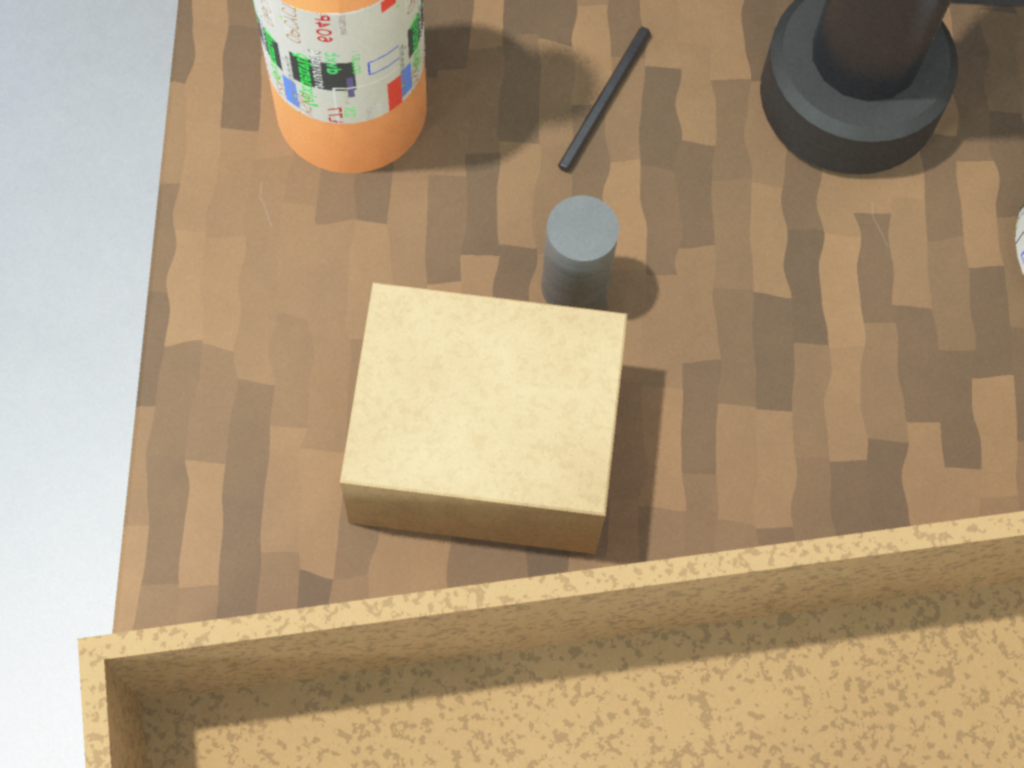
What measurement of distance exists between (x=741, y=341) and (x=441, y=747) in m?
0.191

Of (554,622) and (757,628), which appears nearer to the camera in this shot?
(554,622)

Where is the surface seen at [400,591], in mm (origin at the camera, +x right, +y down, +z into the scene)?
(-40, 75, 649)

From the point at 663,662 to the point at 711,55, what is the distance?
251 mm

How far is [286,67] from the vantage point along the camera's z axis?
2.115 ft

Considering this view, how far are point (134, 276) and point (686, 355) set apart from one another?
1028mm

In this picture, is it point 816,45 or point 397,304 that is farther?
point 816,45

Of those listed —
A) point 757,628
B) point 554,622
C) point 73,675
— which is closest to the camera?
point 554,622

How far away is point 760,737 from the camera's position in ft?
2.069

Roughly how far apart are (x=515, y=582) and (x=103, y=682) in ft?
0.434

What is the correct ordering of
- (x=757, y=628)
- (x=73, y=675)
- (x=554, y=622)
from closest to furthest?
(x=554, y=622)
(x=757, y=628)
(x=73, y=675)

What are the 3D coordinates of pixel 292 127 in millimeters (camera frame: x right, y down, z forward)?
(-84, -98, 690)

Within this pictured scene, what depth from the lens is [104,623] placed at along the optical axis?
1512mm

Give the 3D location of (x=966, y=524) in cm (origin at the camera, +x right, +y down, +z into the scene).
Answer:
(14.8, 4.6, 58.5)

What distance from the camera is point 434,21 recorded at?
0.733 meters

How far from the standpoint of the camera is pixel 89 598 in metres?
1.519

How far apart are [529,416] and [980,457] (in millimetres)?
178

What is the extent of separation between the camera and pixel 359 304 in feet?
2.258

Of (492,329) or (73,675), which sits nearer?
(492,329)

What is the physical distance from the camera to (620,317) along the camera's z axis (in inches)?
24.96

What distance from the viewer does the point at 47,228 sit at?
1.639m

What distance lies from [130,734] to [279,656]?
2.20 inches

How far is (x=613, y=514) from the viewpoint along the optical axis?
66.1cm
